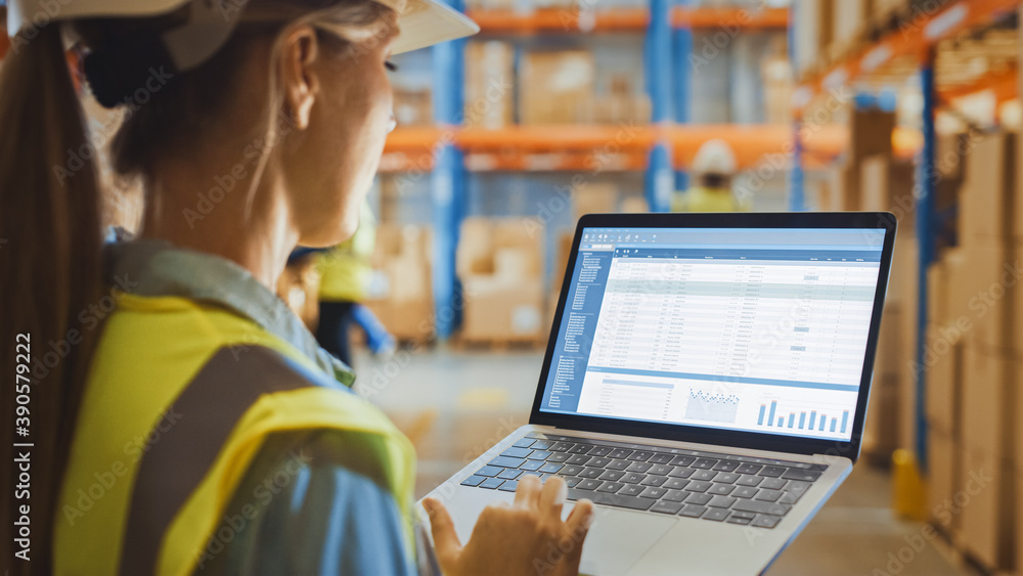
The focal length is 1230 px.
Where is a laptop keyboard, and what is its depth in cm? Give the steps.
Location: (655, 478)
Edge pixels: (468, 478), (805, 490)
Apparent size = √((805 − 468)² + (490 − 478)²) = 337 px
Physical size ≈ 27.3 cm
Depth = focal length × physical size / apparent size = 1230 × 27.3 / 337 = 99.6 cm
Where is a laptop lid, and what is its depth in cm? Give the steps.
Location: (720, 329)
Edge pixels: (548, 345), (880, 314)
Apparent size = √((880 − 548)² + (345 − 314)²) = 333 px
Physical size ≈ 27.9 cm
Depth = focal length × physical size / apparent size = 1230 × 27.9 / 333 = 103.1 cm
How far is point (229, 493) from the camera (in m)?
0.847
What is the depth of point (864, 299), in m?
1.010
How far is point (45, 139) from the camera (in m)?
0.870
